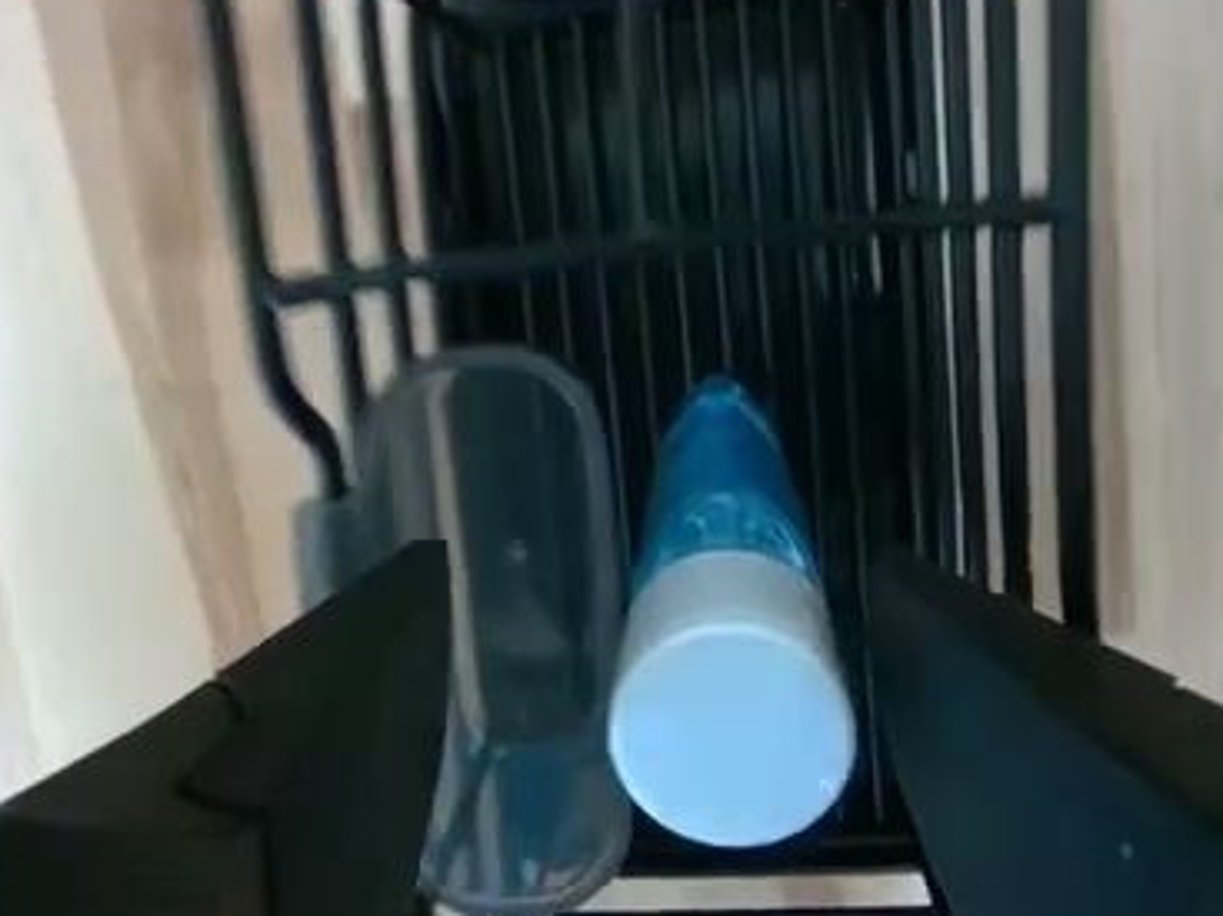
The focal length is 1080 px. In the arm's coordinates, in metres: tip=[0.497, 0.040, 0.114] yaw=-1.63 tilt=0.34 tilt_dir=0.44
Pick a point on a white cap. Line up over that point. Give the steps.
White cap: pixel (734, 724)
Where the gripper would land: (663, 592)
Gap right in the image ≈ 0.008 m
Gap up in the image ≈ -0.009 m
Image right, in the arm's axes = (cos(yaw), sin(yaw)) = (cos(-1.63), sin(-1.63)) = (-0.059, -0.998)
Image up, in the arm's axes = (-sin(yaw), cos(yaw)) = (0.998, -0.059)
Move = gap right * image right + gap up * image up = 0.008 * (-0.059, -0.998) + (-0.009) * (0.998, -0.059) = (-0.009, -0.007) m
Target = tip + move = (0.497, 0.040) + (-0.009, -0.007) = (0.488, 0.033) m
Distance to move = sqrt((-0.009)^2 + (-0.007)^2) = 0.011 m
Lined up before moving (within 0.02 m)? 0.011 < 0.02, so yes
